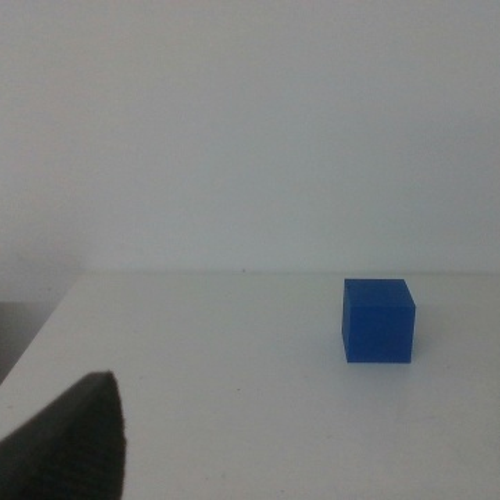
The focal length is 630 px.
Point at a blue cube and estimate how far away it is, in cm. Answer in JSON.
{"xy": [377, 303], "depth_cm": 48.6}
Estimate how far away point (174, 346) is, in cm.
52.9
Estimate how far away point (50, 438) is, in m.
0.091
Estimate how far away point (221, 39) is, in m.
0.572
